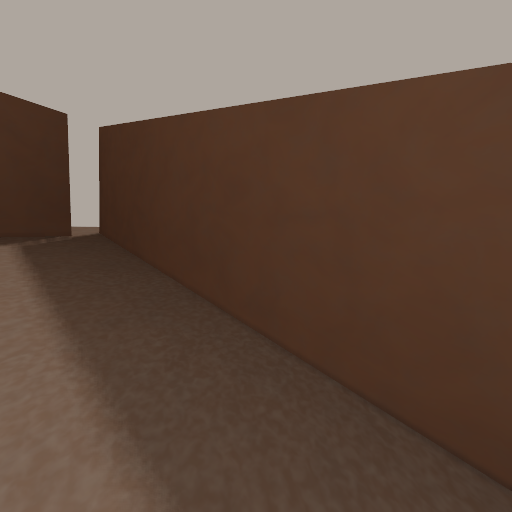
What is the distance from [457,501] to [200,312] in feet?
5.308

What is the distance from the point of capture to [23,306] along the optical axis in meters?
1.450

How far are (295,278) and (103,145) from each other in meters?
3.501

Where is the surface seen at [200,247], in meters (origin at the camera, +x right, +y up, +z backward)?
(-0.511, 0.078, -1.972)

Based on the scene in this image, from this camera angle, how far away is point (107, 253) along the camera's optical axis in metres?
2.705

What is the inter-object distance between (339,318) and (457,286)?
1.814ft

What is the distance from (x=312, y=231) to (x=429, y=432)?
114.6 cm

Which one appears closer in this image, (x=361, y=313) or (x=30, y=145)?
(x=361, y=313)

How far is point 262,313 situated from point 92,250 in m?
2.445

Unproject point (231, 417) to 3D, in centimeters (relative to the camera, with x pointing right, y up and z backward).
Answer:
(-11.1, -73.1, -97.0)

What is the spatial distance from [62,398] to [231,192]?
1.488m

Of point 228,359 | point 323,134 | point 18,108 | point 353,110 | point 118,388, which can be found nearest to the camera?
point 118,388

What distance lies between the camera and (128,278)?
7.000 ft

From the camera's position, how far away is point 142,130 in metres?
2.420

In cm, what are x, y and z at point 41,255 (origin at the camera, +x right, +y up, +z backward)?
(-229.7, 0.5, -229.6)

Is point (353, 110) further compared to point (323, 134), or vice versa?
point (323, 134)

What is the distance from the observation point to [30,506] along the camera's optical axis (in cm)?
61.8

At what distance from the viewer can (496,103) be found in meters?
0.814

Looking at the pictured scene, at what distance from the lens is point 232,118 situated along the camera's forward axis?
160.7 centimetres

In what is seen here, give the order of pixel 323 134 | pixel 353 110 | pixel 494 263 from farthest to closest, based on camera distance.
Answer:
pixel 323 134 → pixel 353 110 → pixel 494 263

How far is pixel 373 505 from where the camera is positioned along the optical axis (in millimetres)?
757

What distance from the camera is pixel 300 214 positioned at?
1.341 metres

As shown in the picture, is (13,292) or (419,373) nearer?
(419,373)
